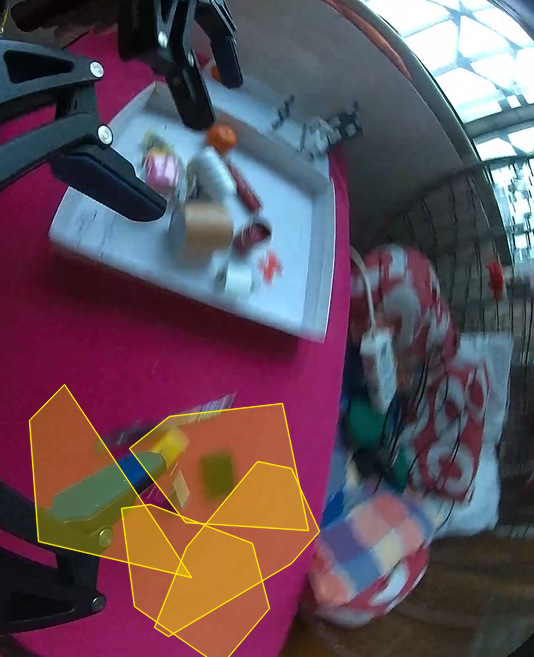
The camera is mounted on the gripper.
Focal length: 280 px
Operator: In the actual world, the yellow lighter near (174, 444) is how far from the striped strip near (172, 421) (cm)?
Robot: 2.2 cm
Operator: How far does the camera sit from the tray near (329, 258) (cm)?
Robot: 35.1 cm
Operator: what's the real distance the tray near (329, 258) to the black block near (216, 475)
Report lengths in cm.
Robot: 29.0 cm
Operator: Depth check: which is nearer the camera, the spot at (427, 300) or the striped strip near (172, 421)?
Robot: the striped strip near (172, 421)
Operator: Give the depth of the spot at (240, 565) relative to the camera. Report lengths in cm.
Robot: 24.3 cm
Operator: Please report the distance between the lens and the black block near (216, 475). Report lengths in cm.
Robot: 23.5 cm
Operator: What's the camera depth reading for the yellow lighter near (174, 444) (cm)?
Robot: 22.6 cm
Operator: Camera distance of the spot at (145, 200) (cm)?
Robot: 8.7 cm
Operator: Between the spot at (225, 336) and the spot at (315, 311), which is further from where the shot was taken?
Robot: the spot at (315, 311)
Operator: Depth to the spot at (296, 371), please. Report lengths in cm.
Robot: 33.5 cm
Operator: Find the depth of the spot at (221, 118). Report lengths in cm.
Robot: 28.6 cm
